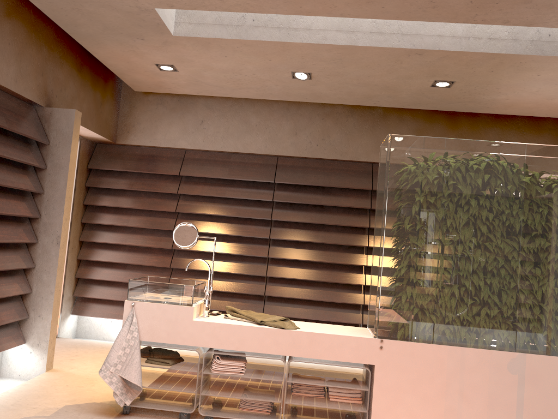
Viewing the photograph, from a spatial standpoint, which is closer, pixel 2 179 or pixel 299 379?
pixel 299 379

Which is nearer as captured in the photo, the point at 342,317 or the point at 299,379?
the point at 299,379

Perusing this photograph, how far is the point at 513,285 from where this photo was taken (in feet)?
9.06

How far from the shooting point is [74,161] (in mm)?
3791

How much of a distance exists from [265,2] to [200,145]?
240 cm

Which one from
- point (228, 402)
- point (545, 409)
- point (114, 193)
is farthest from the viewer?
point (114, 193)

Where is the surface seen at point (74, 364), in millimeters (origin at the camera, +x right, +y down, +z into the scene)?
(-1636, 1240, 3864)

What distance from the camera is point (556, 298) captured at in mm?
2740

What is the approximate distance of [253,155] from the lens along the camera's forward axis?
507 cm

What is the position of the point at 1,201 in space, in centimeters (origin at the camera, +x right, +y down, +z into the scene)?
(-189, -6, 328)

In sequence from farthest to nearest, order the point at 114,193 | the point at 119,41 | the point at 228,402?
the point at 114,193 > the point at 119,41 > the point at 228,402

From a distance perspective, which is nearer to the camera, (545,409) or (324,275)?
(545,409)

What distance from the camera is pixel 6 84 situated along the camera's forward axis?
3284 millimetres

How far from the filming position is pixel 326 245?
16.0 ft

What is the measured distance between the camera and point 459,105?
14.5 ft

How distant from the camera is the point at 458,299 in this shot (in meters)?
2.78

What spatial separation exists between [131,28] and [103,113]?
162 centimetres

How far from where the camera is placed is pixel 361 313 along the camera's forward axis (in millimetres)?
4771

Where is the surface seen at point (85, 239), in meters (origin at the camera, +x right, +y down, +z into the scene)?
(-1.99, 0.31, 4.98)

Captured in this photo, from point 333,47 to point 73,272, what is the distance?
342 cm

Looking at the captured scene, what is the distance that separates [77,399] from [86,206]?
97.4 inches

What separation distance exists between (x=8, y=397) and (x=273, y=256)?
8.32 feet

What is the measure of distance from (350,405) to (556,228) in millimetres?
1570
